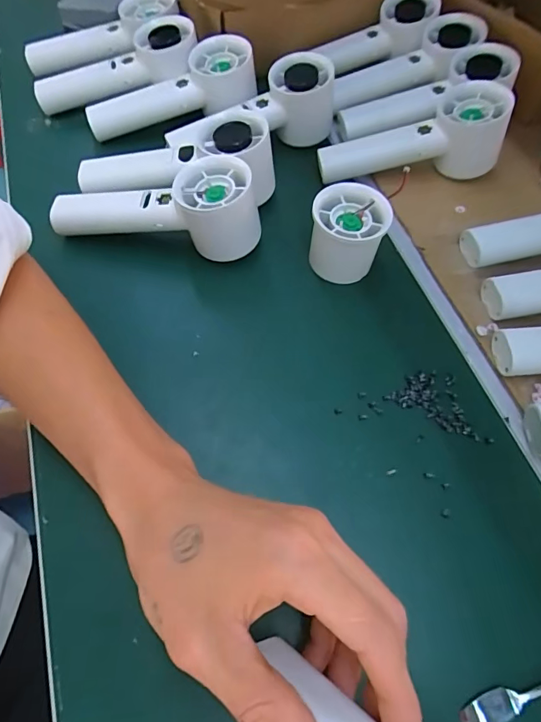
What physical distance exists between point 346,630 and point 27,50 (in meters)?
0.566

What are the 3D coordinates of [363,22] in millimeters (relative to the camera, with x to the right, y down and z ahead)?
(99, -359, 468)

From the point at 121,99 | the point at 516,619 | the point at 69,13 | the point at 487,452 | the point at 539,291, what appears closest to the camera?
the point at 516,619

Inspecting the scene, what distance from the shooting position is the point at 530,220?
0.350 m

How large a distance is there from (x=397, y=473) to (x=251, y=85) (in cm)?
34.9

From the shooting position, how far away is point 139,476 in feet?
0.682

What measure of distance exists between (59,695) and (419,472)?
0.742 feet

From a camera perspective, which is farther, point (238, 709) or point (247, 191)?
point (247, 191)

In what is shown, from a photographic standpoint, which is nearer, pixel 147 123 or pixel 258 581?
pixel 258 581

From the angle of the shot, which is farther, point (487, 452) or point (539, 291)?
point (539, 291)

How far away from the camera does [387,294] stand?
34.3 cm

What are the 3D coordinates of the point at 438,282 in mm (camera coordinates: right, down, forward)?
(130, -61, 343)

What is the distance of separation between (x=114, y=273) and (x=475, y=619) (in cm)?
34.0

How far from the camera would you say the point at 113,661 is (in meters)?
0.225

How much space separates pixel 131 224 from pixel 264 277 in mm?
110

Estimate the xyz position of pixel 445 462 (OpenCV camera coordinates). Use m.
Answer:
(0.111, 0.064, 0.279)

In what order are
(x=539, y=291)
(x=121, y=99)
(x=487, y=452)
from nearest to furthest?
(x=487, y=452), (x=539, y=291), (x=121, y=99)

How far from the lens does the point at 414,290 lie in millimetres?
342

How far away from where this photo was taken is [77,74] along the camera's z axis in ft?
1.373

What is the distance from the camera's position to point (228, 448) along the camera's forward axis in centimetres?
27.9

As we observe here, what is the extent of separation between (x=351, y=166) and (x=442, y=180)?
0.271 ft

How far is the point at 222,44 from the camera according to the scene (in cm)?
39.4

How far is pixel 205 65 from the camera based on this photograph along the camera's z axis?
1.301 ft
